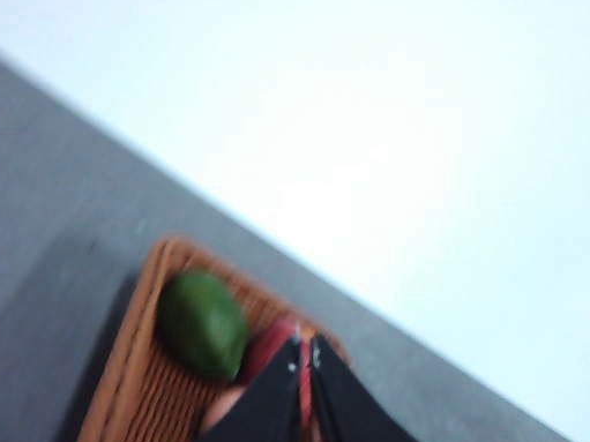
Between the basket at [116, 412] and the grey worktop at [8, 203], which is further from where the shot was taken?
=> the grey worktop
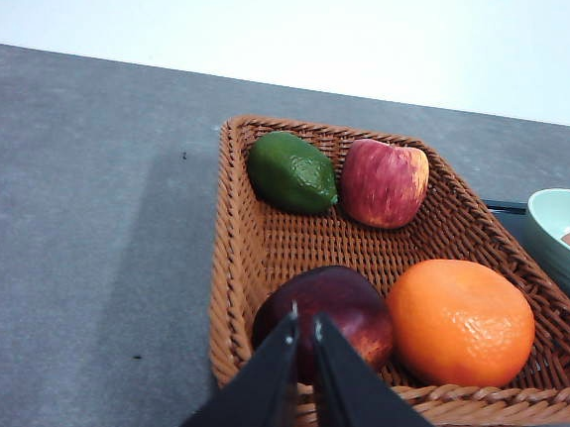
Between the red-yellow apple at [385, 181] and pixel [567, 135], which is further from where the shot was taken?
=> pixel [567, 135]
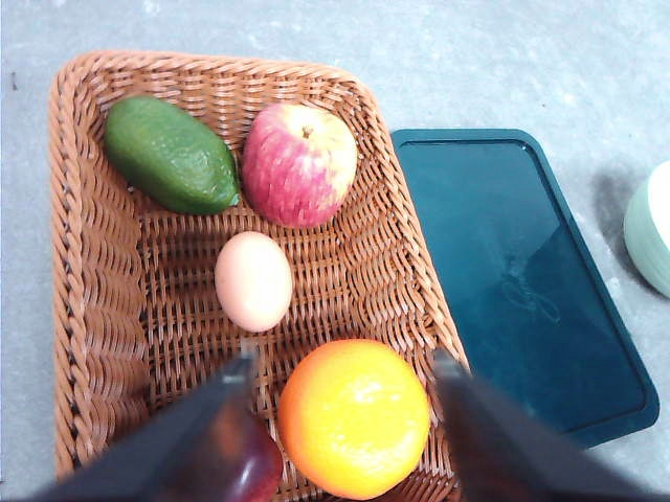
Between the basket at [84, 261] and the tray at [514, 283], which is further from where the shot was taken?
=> the tray
